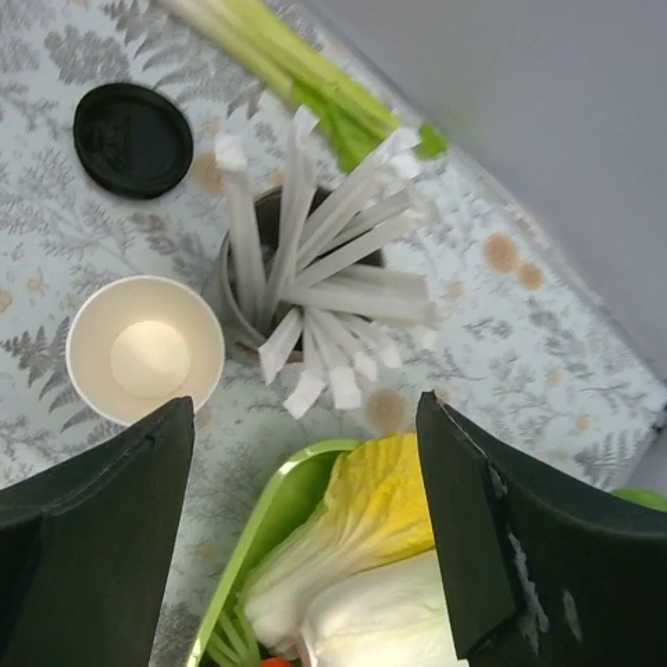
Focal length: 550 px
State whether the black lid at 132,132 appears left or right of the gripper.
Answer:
left
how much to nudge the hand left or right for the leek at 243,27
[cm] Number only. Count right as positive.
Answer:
-6
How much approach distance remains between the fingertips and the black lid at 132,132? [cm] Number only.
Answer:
33
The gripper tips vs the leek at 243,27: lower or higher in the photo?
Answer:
lower
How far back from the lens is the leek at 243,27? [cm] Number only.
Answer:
47
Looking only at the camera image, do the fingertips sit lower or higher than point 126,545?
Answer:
higher
